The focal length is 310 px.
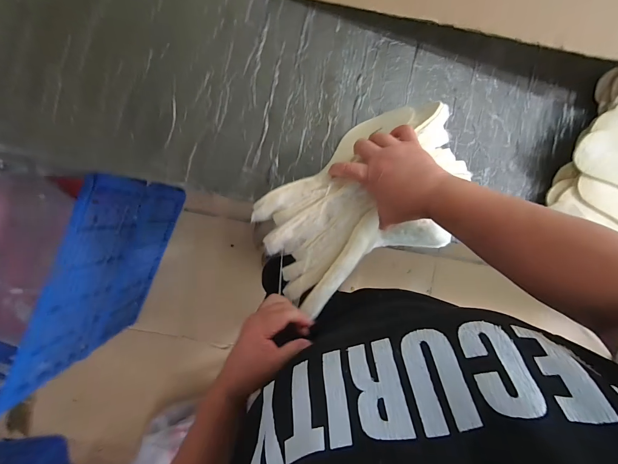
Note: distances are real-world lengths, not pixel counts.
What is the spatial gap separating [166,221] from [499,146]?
3.444ft

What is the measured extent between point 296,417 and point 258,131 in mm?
389

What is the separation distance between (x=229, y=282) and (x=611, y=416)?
1.191 metres

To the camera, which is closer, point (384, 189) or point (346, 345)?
point (346, 345)

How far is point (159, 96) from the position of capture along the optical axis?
0.459 meters

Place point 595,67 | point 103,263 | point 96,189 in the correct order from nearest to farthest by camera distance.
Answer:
1. point 595,67
2. point 96,189
3. point 103,263

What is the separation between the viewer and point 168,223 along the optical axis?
115.3 cm

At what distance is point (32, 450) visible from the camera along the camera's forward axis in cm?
116.3

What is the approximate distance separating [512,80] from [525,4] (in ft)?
0.350

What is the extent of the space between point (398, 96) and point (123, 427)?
1514 mm

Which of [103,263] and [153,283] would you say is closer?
[103,263]

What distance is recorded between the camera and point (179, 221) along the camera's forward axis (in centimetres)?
120.9

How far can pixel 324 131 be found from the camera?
486 mm

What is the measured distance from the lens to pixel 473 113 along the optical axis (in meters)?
0.511

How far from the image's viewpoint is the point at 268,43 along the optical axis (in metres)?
0.474

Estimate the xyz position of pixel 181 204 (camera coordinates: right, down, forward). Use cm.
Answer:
(-49.7, -10.5, 120.8)

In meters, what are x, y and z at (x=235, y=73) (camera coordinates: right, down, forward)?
(-0.112, -0.242, 0.471)

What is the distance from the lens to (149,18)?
453 millimetres

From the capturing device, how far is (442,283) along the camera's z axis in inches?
51.02

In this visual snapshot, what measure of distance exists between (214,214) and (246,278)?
0.288 metres

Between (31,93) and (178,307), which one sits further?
(178,307)

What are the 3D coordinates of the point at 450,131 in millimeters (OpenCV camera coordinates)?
(232, -164, 508)

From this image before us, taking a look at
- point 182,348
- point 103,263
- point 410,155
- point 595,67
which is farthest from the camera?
point 182,348
